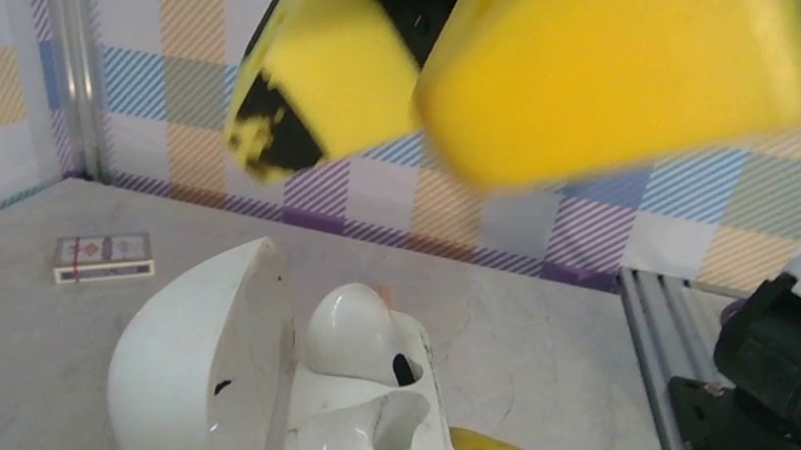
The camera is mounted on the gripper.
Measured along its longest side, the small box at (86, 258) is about 3.4 inches.
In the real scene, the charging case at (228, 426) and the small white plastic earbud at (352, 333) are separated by 1.0 inches, point to point.
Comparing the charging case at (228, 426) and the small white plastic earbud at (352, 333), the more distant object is the small white plastic earbud.
